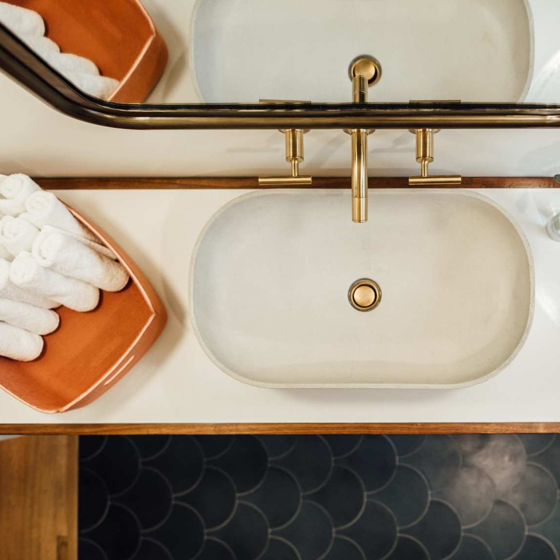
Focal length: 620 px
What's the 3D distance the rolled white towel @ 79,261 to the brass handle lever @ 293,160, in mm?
379 millimetres
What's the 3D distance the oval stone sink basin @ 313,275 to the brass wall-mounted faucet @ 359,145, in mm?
283 millimetres
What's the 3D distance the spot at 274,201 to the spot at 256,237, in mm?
71 millimetres
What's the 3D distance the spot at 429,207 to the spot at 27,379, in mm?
744 millimetres
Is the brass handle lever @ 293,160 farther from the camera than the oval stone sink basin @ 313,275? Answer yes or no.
no
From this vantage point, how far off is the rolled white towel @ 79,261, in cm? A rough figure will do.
98 centimetres
